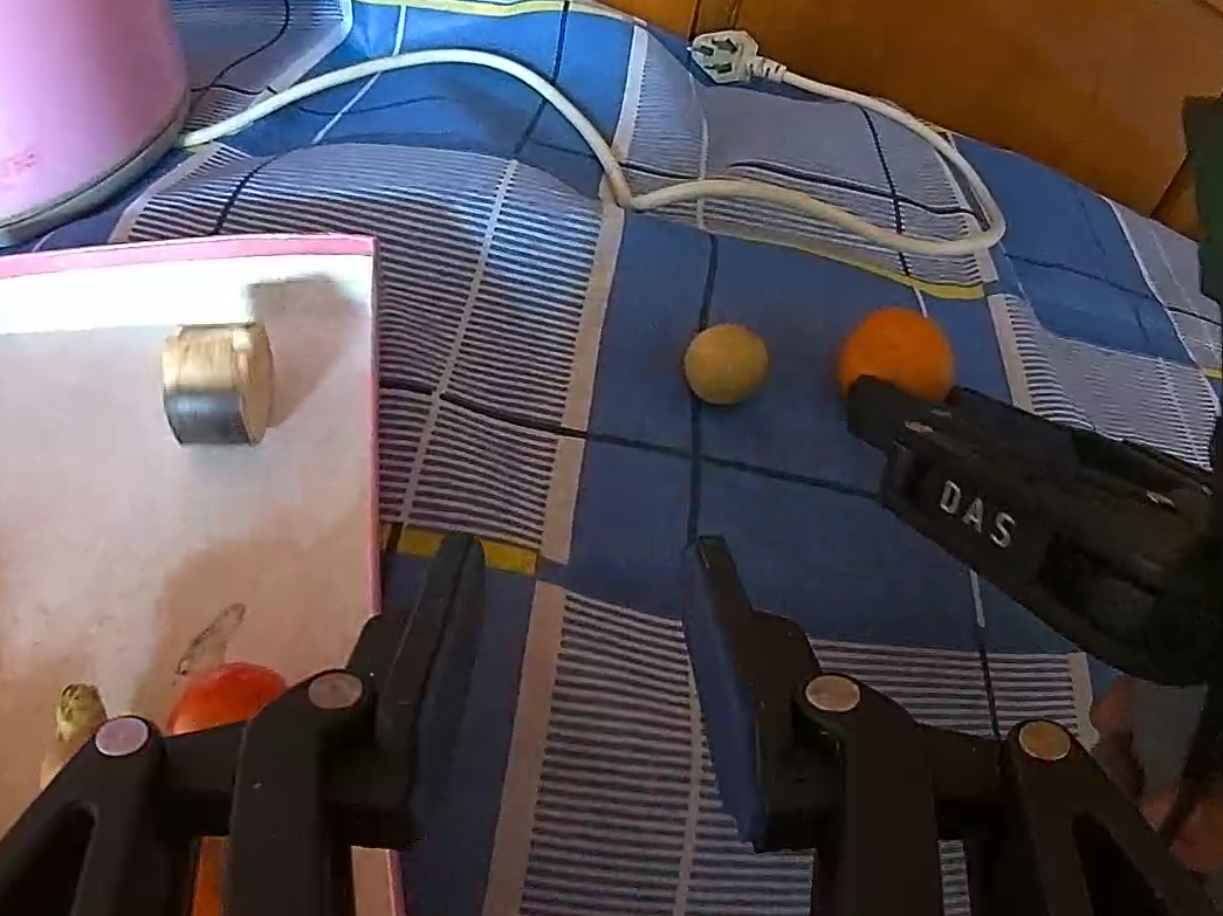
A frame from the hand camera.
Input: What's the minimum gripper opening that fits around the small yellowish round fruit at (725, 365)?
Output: approx. 2.7 cm
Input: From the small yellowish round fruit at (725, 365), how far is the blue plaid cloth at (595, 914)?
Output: approx. 15.6 cm
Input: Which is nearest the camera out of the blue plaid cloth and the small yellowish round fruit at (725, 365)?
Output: the blue plaid cloth
